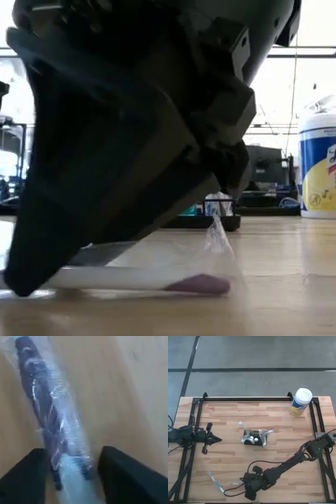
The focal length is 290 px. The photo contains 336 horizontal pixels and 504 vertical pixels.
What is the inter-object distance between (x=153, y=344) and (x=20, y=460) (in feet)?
0.19

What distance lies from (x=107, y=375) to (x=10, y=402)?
34 mm

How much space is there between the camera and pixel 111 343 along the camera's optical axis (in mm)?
101

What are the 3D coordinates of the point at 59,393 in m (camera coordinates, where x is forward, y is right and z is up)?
(0.097, -0.008, 0.009)

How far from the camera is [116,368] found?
0.10 meters

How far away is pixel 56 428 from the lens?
0.310 feet

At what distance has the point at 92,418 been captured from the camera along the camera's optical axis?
0.10m

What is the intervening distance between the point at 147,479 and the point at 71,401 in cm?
3.4

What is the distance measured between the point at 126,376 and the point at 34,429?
0.04 meters

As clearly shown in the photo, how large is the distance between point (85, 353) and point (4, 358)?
0.03m

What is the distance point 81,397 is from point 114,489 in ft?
0.10

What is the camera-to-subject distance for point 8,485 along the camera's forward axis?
0.07 m

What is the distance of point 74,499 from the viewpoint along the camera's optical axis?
0.10m

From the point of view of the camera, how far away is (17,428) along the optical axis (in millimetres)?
96

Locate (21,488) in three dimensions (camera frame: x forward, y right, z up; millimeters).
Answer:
(72, -16, -17)

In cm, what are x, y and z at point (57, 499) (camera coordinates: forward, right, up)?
(9.4, -0.9, -2.6)

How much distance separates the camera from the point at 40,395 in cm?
9.6

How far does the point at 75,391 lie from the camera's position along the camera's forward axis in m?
0.10
